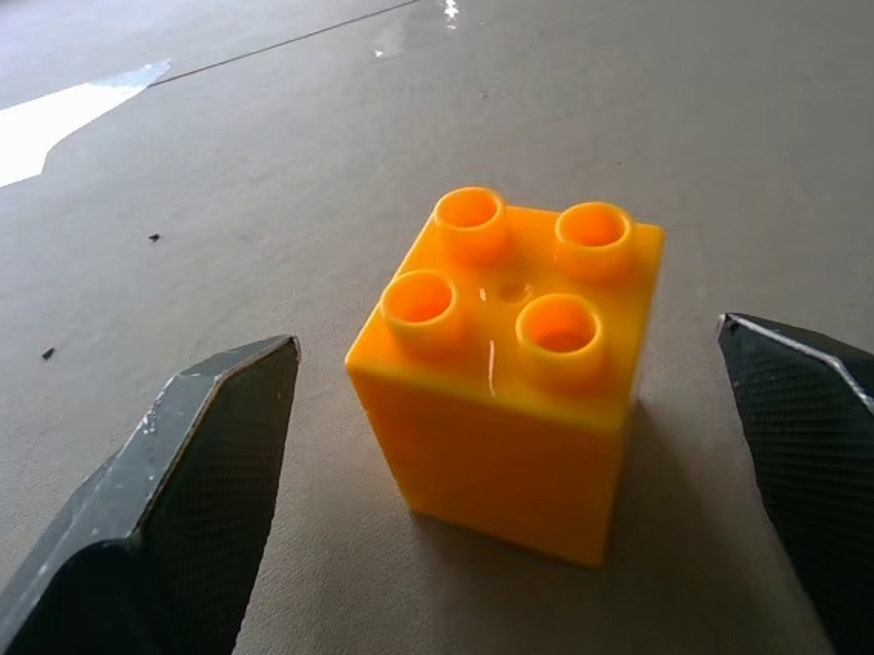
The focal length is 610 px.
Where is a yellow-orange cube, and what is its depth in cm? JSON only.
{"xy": [494, 355], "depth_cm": 7.7}
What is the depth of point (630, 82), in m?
0.175
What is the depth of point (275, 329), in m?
0.139
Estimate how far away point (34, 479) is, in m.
0.121
